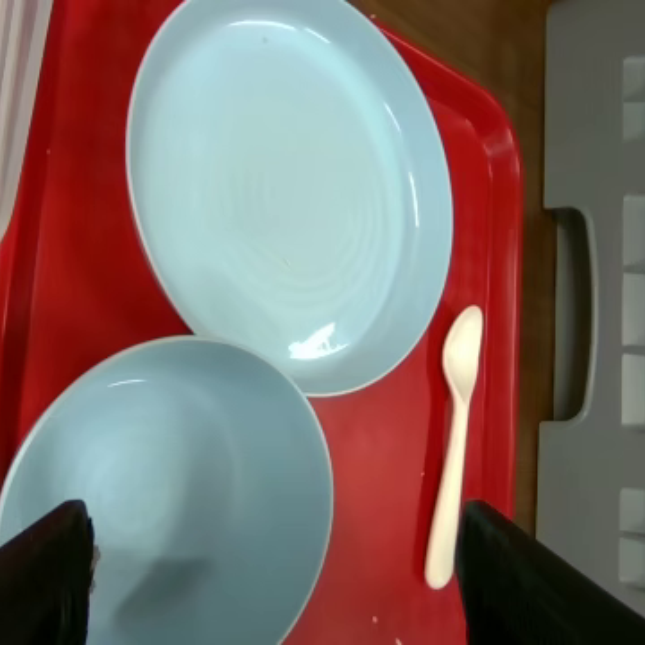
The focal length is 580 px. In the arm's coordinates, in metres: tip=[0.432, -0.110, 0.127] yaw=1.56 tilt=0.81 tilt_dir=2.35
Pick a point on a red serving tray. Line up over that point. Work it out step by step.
Red serving tray: at (83, 305)
Going straight down, the gripper lands at: (55, 445)
Offset right in the picture ≈ 0.010 m
Offset up in the picture ≈ 0.050 m
Picture right, in the arm's axes = (cos(yaw), sin(yaw)) = (cos(1.56), sin(1.56)) = (0.011, 1.000)
Picture up, in the arm's axes = (-sin(yaw), cos(yaw)) = (-1.000, 0.011)
Move = offset right × picture right + offset up × picture up = 0.010 × (0.011, 1.000) + 0.050 × (-1.000, 0.011) = (-0.050, 0.011) m
Target = tip + move = (0.432, -0.110) + (-0.050, 0.011) = (0.382, -0.099) m
Length of the move = √((-0.050)² + 0.011²) = 0.051 m
Already lined up (within 0.02 m)? 0.051 ≥ 0.02, so no
